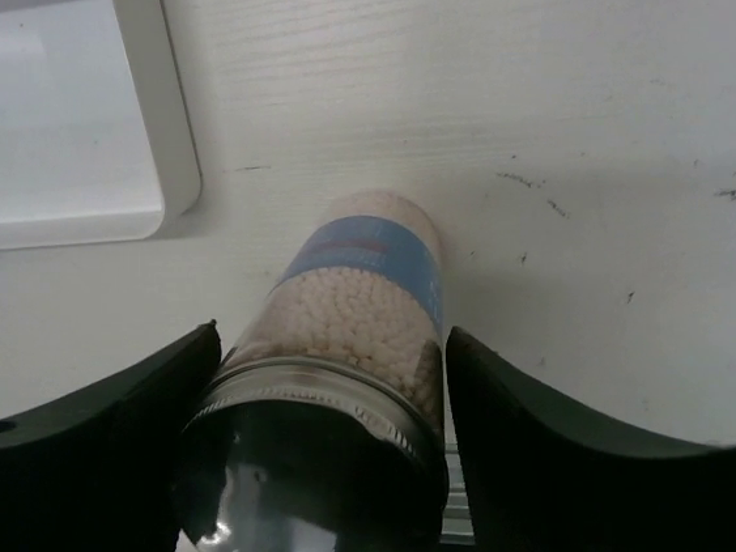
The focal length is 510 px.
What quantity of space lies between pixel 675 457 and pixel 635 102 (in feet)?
0.63

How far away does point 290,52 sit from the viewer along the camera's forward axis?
209 millimetres

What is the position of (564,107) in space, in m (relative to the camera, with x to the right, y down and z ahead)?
(0.078, -0.067, 0.205)

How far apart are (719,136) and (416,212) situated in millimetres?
122

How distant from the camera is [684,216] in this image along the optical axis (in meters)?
0.22

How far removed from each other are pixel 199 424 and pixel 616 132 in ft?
0.63

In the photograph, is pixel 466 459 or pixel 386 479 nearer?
pixel 386 479

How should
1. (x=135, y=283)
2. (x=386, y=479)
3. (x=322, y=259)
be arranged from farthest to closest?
(x=135, y=283) → (x=322, y=259) → (x=386, y=479)

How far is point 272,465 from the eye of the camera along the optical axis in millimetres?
97

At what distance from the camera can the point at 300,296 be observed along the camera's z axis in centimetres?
13.6

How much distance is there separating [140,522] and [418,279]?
0.10 m

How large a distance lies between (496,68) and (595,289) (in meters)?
0.11

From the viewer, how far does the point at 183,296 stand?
260 millimetres

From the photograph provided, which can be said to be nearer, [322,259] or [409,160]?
[322,259]

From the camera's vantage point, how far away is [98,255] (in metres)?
0.26

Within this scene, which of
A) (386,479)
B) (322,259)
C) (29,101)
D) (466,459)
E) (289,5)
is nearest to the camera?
(386,479)

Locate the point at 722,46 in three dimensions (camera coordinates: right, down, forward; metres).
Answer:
(0.131, -0.085, 0.191)

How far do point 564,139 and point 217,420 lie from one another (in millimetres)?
177

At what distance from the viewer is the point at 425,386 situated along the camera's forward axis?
0.387ft

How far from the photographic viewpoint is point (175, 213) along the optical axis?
0.705ft

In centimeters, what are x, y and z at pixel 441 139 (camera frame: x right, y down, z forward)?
(3.1, -5.7, 21.5)

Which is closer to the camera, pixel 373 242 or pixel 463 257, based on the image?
pixel 373 242

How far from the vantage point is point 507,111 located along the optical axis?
0.21m
